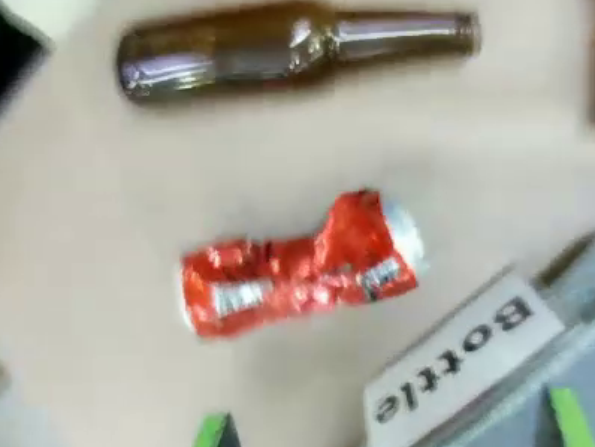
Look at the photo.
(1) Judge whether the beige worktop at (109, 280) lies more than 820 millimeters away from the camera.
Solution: No.
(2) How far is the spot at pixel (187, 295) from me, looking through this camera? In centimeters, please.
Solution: About 27.3 centimeters.
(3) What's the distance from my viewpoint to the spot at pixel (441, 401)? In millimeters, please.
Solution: About 233 millimeters.
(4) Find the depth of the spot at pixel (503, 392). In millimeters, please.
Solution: About 212 millimeters.
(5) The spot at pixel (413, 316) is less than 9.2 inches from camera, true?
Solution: No.
